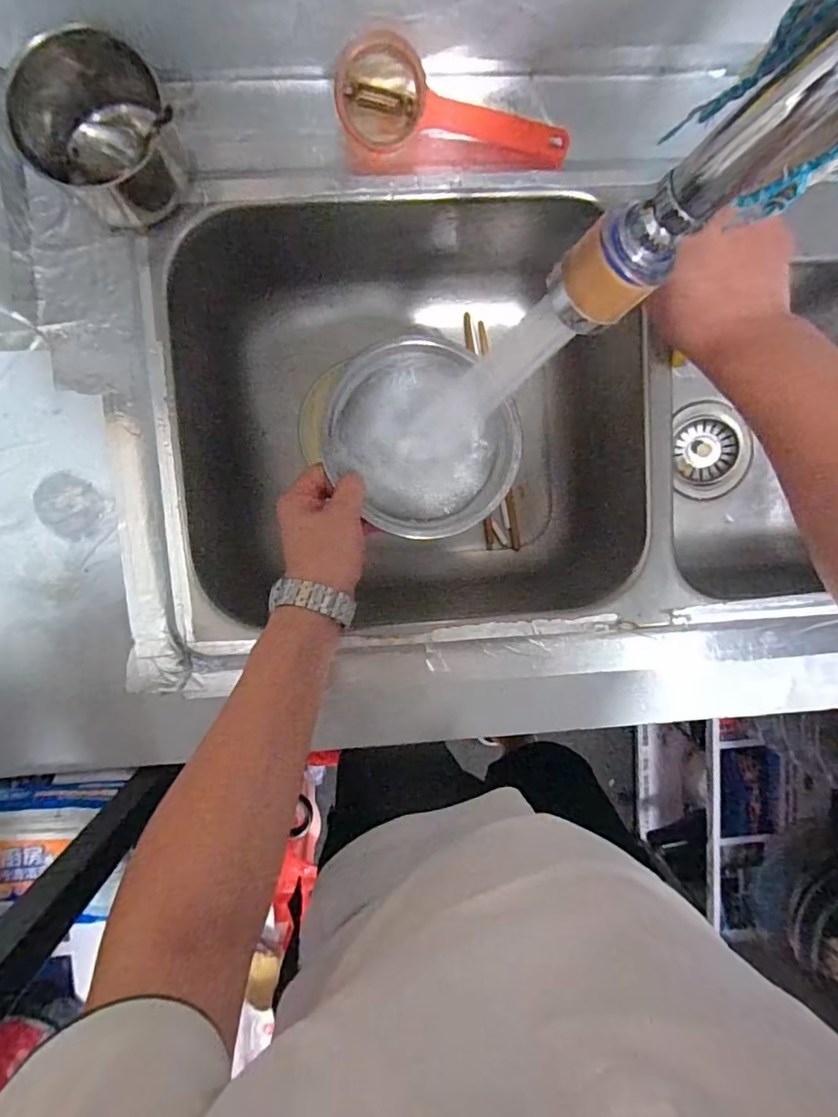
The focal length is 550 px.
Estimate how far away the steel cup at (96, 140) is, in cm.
41.0
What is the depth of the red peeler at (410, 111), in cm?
43.3
